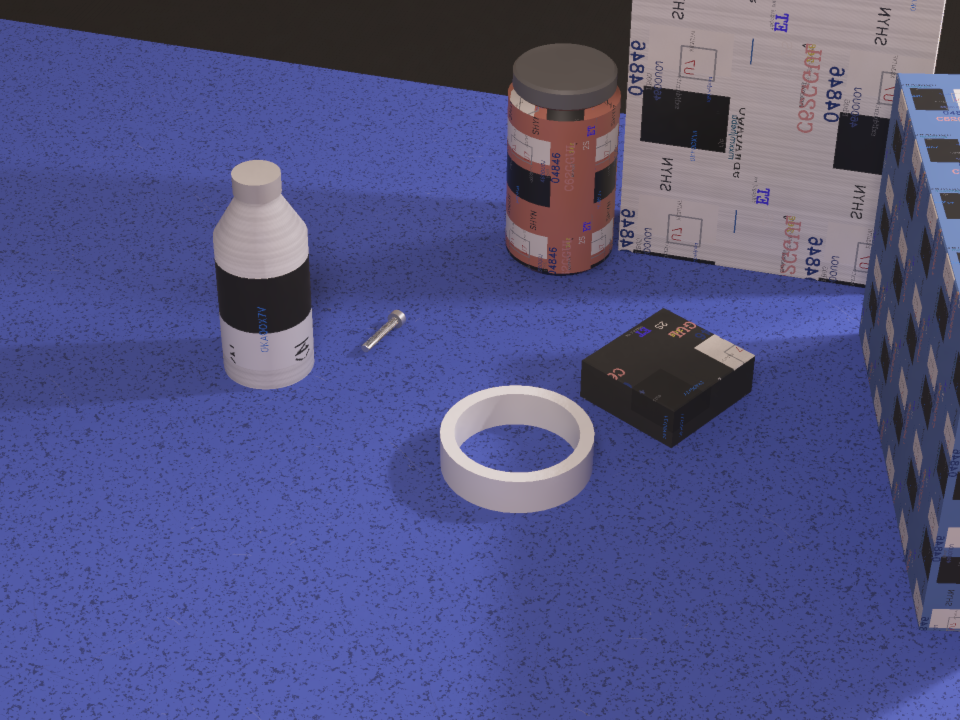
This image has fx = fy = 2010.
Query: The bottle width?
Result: 0.06 m
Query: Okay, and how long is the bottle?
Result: 0.15 m
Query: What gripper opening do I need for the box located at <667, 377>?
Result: 0.08 m
